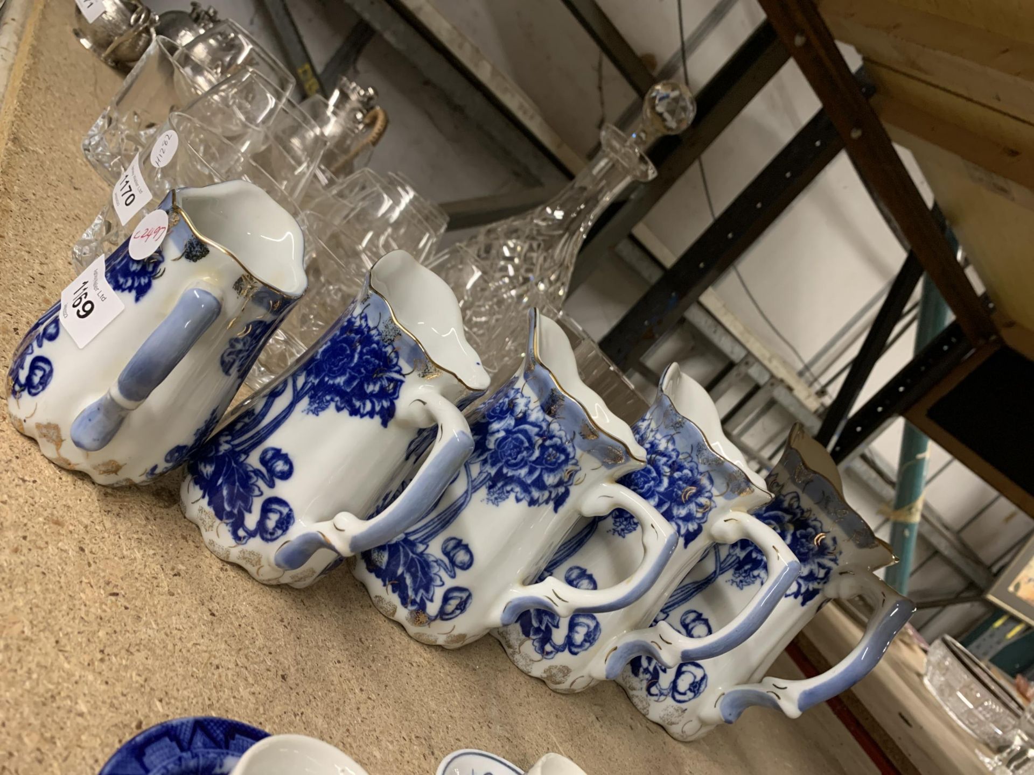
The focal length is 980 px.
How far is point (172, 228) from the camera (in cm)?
37.8
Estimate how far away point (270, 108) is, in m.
0.642
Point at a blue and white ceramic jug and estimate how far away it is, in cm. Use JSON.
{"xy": [517, 508], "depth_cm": 45.4}
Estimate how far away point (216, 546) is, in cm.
42.0
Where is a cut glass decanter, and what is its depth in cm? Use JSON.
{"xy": [551, 235], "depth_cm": 71.4}
